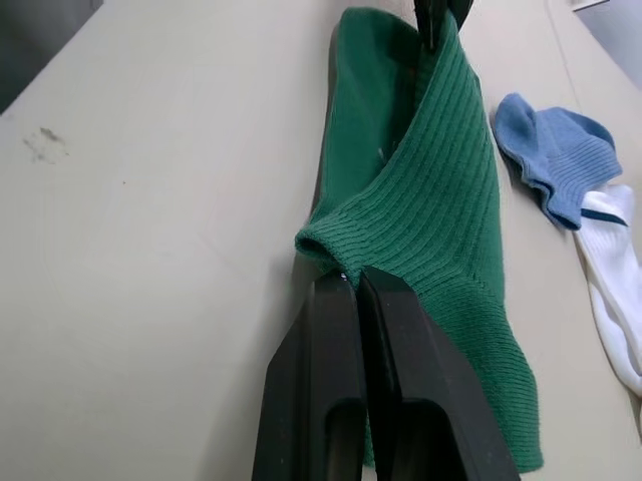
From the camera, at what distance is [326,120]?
147 millimetres

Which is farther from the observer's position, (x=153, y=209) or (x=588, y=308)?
(x=588, y=308)

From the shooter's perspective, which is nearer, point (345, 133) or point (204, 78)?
point (204, 78)

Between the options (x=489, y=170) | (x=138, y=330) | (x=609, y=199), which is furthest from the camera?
(x=609, y=199)

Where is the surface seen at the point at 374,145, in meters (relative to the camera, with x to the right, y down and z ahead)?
(0.022, -0.038, 0.158)

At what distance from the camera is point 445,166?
14.0 cm

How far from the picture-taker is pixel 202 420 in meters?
0.086

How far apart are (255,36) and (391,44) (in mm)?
81

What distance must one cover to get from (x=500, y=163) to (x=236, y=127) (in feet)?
0.570

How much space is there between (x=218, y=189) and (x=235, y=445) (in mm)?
65

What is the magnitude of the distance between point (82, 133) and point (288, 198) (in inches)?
2.24

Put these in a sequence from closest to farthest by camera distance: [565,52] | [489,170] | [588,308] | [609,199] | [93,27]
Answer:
[93,27] < [489,170] < [588,308] < [609,199] < [565,52]

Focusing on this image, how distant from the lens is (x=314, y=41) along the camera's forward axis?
0.165m

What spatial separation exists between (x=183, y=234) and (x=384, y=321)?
0.057m

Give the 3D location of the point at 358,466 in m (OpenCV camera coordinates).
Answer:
(0.006, 0.035, 0.061)

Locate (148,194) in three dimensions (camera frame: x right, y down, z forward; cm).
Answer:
(-4.3, -1.2, 9.9)

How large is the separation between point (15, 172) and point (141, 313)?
41mm

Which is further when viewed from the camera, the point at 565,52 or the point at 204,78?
the point at 565,52

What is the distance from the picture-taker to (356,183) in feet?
0.465

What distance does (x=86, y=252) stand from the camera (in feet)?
0.280

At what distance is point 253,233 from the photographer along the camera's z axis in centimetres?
11.0

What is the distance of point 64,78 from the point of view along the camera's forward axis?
0.098 meters

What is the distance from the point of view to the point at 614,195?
31.1 centimetres
